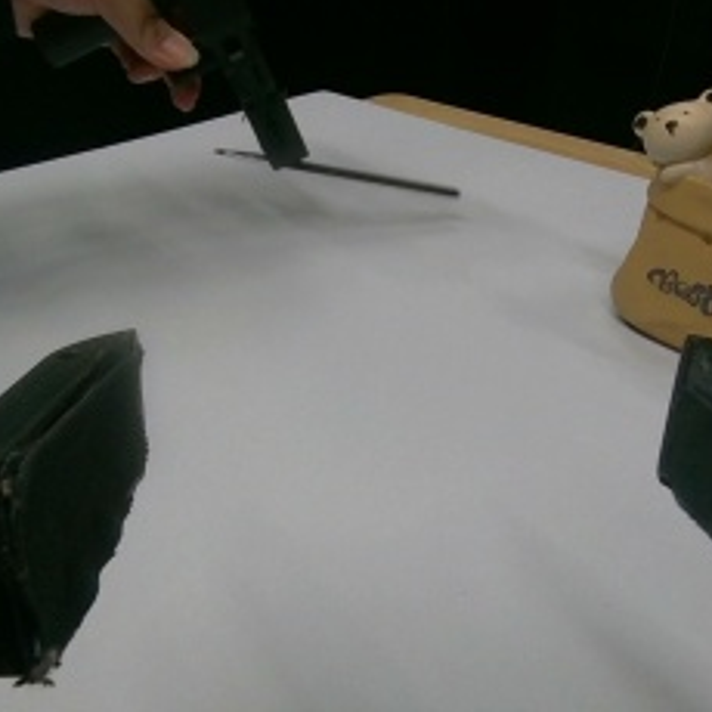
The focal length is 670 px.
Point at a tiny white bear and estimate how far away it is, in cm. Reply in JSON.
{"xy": [682, 131], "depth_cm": 25.7}
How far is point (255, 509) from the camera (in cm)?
24.1
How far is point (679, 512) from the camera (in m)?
0.225
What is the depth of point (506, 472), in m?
0.247
